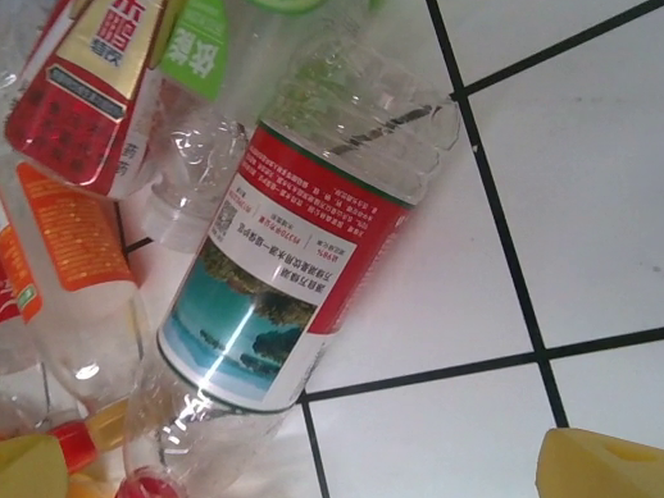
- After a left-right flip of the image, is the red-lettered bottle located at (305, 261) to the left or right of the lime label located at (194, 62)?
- left
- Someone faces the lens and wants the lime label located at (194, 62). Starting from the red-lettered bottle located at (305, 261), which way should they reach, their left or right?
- right
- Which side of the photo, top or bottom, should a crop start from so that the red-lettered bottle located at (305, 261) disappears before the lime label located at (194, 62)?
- bottom
